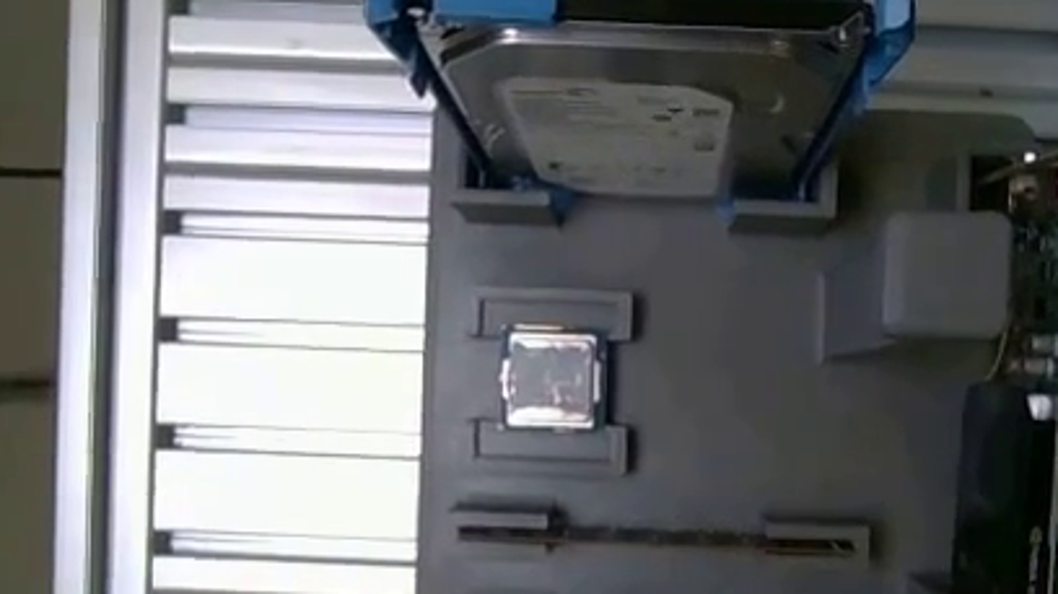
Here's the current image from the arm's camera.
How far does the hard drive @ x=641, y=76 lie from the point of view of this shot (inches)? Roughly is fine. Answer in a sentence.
The hard drive @ x=641, y=76 appears at a camera distance of 10 inches.
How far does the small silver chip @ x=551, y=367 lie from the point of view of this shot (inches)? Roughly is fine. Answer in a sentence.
The small silver chip @ x=551, y=367 appears at a camera distance of 14 inches.
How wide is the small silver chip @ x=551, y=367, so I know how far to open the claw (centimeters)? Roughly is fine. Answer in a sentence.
The small silver chip @ x=551, y=367 is approximately 4 centimeters in width.
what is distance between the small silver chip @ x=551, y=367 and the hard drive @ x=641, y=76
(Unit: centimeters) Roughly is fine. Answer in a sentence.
As the crow flies, the small silver chip @ x=551, y=367 to the hard drive @ x=641, y=76 is 13 centimeters.
